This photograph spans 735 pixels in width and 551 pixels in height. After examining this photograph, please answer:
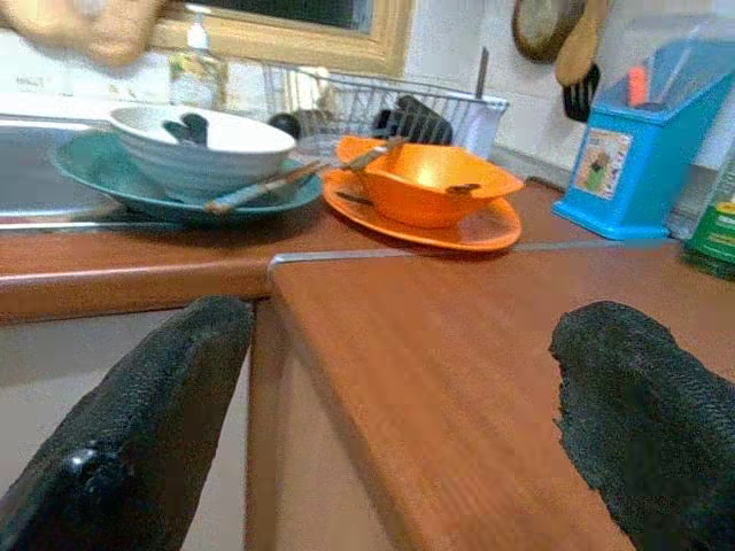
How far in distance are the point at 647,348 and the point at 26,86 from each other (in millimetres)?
872

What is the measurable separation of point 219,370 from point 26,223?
14.13 inches

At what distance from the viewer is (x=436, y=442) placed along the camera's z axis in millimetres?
223

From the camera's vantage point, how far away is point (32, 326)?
12.55 inches

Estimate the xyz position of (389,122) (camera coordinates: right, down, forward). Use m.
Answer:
(0.035, -0.216, 0.680)

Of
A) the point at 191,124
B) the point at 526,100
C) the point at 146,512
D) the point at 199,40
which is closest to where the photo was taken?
the point at 146,512

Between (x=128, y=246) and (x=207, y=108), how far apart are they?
0.394 meters

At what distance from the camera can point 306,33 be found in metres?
0.856

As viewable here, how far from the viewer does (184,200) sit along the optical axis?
15.91 inches

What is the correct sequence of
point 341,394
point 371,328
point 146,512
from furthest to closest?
point 371,328 → point 341,394 → point 146,512

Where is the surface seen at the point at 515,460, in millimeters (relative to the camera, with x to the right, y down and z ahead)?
(71, 92, 219)

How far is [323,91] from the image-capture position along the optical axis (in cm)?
72.6

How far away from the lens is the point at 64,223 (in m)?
0.356

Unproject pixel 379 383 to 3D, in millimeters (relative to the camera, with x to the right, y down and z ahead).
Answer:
(8, 64, 255)

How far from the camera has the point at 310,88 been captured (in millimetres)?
733

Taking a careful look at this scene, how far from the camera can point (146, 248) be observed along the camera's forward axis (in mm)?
350

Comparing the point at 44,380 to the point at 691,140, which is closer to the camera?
the point at 44,380

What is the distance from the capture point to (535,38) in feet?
2.586

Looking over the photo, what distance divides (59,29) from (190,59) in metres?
0.197

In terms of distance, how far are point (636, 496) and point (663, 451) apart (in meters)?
0.011

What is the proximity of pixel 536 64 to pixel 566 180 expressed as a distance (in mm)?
238

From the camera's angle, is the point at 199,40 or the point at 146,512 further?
the point at 199,40
